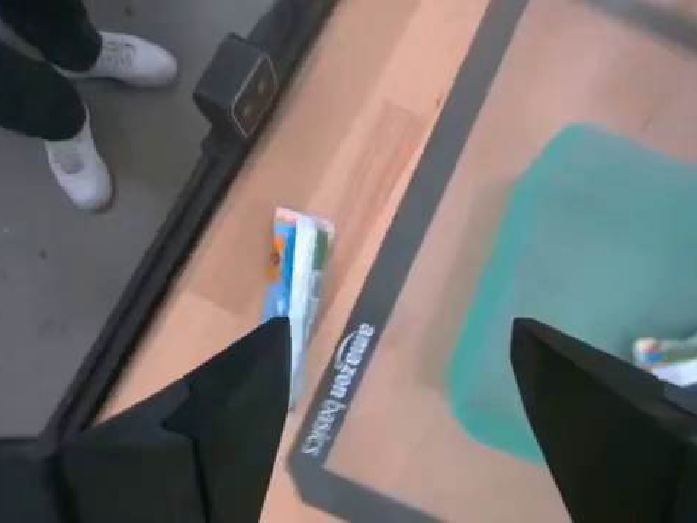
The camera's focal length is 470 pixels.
By what amount is the spot at pixel [449, 96] deeper than the spot at pixel [520, 353] in cm? Tell me briefly. 23 centimetres behind.
How much is the distance from the spot at pixel [520, 353] to the spot at pixel [571, 163] in cm? Tell me briefly. Estimated: 27 centimetres.
Can you see whether the spot at pixel [430, 146] or the spot at pixel [64, 207] is farther from the camera? Tell me briefly. Looks like the spot at pixel [64, 207].
Can you measure the spot at pixel [657, 254] to the spot at pixel [64, 207] in cm? Tell me briefly. About 86 centimetres.
If I drew a straight line from the spot at pixel [449, 96] to the spot at pixel [430, 146], how long would it be in cm? Tell me briefly. Roughly 4 centimetres.
I'd like the distance from the camera to the spot at pixel [371, 121]. Use cm. Tell me briefly. Its depth is about 33 centimetres.
Guess how far the spot at pixel [571, 163] is from the lens. Use cm. Tell me briefly. It's roughly 33 centimetres from the lens.
